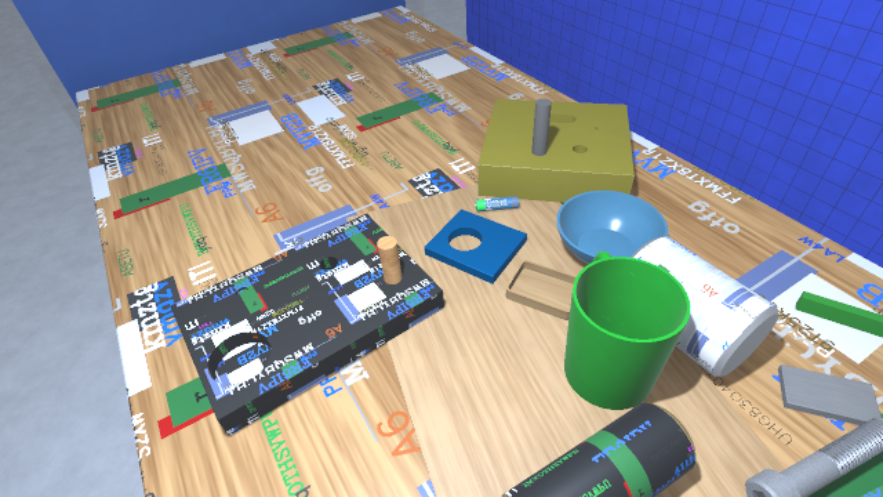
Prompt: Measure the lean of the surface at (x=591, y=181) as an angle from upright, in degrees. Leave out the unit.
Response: 0

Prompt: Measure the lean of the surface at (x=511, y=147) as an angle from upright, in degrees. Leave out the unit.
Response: 90

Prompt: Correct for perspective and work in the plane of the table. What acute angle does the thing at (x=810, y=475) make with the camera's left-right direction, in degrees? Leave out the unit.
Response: 24

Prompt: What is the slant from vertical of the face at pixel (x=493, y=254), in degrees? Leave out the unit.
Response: 90

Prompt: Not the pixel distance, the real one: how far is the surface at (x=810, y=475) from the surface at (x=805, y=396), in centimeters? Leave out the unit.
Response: 8

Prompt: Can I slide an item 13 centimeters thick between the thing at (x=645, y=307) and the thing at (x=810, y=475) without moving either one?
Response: no

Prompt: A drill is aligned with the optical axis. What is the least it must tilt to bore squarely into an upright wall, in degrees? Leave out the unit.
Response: 44

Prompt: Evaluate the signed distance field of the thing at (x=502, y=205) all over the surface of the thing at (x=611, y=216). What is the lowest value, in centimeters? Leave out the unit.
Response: 6

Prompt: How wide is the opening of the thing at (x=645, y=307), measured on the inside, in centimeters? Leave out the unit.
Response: 8

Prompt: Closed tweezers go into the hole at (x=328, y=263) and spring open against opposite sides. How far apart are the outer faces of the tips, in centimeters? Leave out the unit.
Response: 2

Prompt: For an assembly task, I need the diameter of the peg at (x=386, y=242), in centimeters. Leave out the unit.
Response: 2

